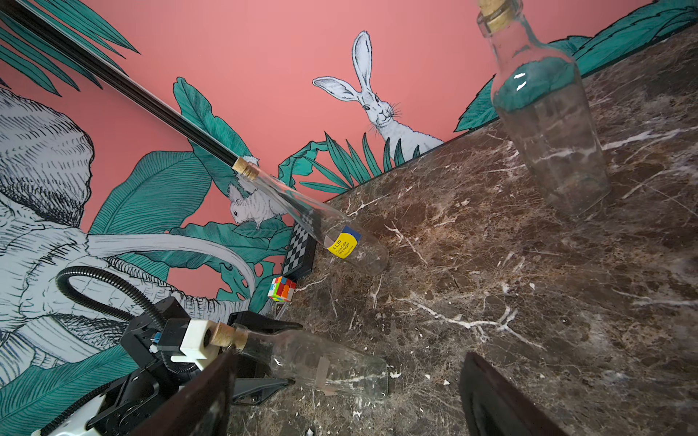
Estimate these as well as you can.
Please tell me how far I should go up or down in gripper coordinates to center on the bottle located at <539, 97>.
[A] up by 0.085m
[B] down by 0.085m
A
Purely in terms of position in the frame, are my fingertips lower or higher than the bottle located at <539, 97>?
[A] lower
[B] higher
A
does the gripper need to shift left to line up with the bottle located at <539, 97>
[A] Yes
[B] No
B
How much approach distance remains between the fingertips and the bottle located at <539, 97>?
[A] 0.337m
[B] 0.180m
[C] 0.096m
B
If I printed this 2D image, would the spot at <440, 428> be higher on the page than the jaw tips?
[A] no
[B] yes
A
